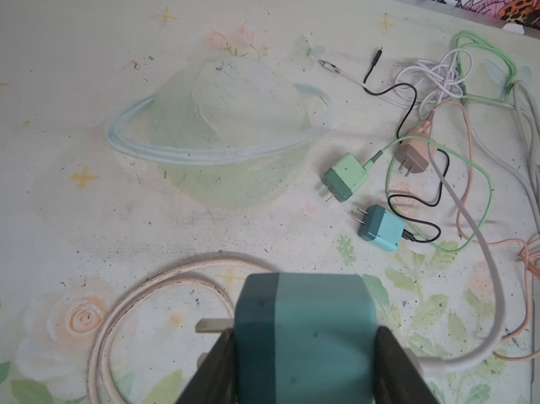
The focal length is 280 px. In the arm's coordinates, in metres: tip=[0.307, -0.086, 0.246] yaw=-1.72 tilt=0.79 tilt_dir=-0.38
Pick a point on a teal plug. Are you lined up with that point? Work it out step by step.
Teal plug: at (302, 352)
Going straight down, the gripper lands at: (304, 348)
Offset right in the image: about -0.003 m
Offset up in the image: about 0.002 m
Image right, in the arm's axes = (cos(yaw), sin(yaw)) = (cos(-1.72), sin(-1.72)) = (-0.149, -0.989)
Image up, in the arm's axes = (-sin(yaw), cos(yaw)) = (0.989, -0.149)
Move = offset right * image right + offset up * image up = -0.003 * (-0.149, -0.989) + 0.002 * (0.989, -0.149) = (0.002, 0.003) m
New position = tip + move = (0.307, -0.086) + (0.002, 0.003) = (0.309, -0.083) m
Length of the move = sqrt(0.002^2 + 0.003^2) = 0.004 m
Lined up (within 0.02 m)? 0.004 < 0.02, so yes
